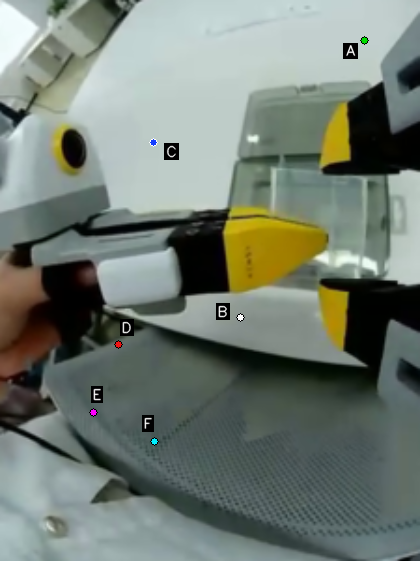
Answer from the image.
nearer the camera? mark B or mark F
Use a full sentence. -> When mark B and mark F are compared by distance to the camera, the closer is mark F.
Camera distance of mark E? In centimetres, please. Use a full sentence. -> In camera coordinates, mark E has a depth of 20.2 cm.
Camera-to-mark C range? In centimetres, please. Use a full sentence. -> The depth at mark C is 41.0 cm.
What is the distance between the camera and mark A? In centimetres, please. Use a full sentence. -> From the viewpoint of this photo, mark A is 24.7 cm away.
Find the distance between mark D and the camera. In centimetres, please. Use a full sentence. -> The estimated depth of mark D from the camera is 30.6 cm.
